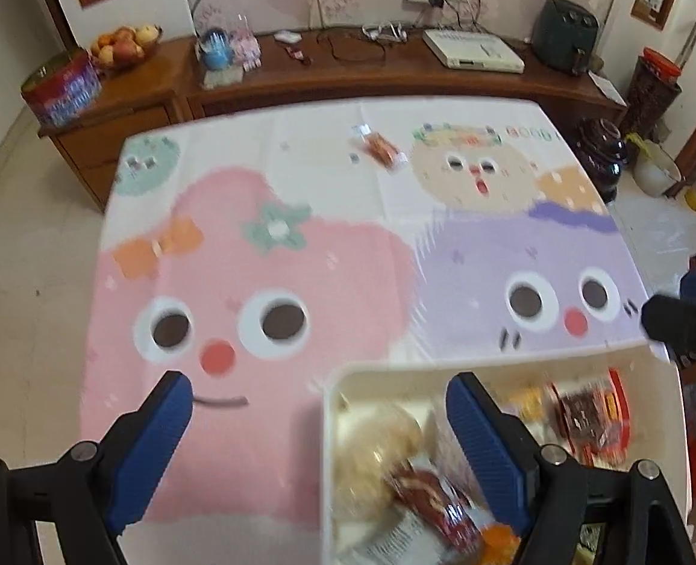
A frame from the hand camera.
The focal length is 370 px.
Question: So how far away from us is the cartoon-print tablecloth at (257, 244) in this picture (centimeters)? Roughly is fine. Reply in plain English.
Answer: Seen from the camera, the cartoon-print tablecloth at (257, 244) lies at a depth of 37 centimeters.

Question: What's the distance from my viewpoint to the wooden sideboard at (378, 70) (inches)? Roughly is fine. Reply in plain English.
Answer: In this image, the depth of the wooden sideboard at (378, 70) is roughly 41 inches.

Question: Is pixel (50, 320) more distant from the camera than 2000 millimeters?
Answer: No.

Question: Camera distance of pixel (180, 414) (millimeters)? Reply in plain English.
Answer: In this image, the depth of pixel (180, 414) is roughly 101 millimeters.

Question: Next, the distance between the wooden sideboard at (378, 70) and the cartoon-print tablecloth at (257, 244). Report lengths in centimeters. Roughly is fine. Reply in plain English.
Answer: From the wooden sideboard at (378, 70) to the cartoon-print tablecloth at (257, 244) it is 94 centimeters.

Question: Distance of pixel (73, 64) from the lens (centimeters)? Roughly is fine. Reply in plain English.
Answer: The depth of pixel (73, 64) is 68 centimeters.

